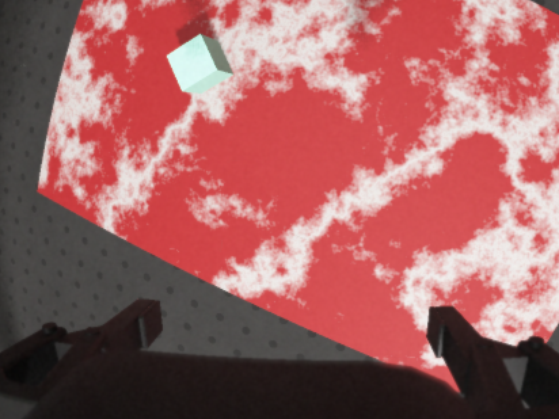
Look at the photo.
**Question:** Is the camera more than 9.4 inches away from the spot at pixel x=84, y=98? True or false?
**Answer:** true

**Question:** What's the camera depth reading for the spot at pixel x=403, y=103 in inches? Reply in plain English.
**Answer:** Maybe 10.4 inches.

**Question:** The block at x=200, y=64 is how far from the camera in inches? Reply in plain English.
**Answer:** Close to 10.6 inches.

